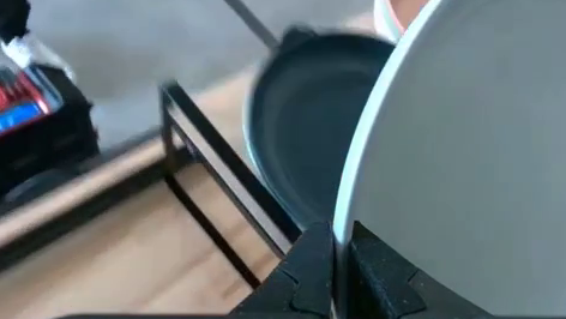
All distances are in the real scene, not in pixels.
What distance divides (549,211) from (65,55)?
168.4 cm

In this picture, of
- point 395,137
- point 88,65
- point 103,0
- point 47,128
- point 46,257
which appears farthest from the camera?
point 103,0

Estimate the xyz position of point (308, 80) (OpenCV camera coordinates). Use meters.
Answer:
(0.021, -0.063, 0.315)

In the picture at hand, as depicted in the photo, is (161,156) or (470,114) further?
(161,156)

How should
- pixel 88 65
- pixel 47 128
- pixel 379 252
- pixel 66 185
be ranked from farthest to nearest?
pixel 88 65 → pixel 47 128 → pixel 66 185 → pixel 379 252

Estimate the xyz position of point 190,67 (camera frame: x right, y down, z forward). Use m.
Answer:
(-0.380, -0.377, 1.631)

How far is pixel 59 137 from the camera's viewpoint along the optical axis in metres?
1.006

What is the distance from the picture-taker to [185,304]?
1.231ft

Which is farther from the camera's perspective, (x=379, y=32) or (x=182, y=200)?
(x=182, y=200)

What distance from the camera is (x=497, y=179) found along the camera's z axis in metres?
0.144

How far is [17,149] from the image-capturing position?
0.937 metres

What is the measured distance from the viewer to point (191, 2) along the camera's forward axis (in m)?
1.813

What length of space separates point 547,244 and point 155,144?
0.384 meters

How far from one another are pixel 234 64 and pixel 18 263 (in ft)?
4.722

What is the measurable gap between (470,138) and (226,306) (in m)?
0.317

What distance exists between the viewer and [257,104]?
28.1 centimetres

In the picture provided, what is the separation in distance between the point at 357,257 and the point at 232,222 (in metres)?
0.356

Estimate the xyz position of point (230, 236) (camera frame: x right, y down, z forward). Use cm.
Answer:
(-5.5, 8.3, 41.8)

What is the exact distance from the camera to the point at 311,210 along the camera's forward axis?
25.8cm

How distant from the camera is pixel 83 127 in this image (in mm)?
1045

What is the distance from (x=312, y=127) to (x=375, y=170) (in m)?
0.192

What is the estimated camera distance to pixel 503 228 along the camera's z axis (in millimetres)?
151
